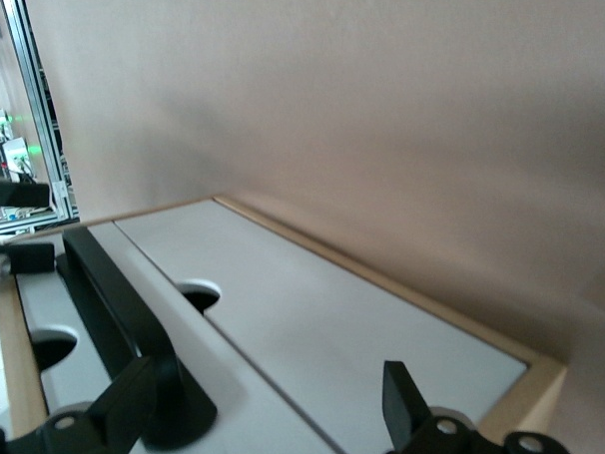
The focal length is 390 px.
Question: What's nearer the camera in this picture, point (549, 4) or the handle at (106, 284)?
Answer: point (549, 4)

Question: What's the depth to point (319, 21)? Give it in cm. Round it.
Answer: 24

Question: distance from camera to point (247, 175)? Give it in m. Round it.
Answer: 0.36

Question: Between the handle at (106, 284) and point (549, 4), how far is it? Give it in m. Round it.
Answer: 0.25

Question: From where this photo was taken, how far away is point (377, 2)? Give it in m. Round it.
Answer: 0.21

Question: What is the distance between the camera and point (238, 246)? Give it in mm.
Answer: 295

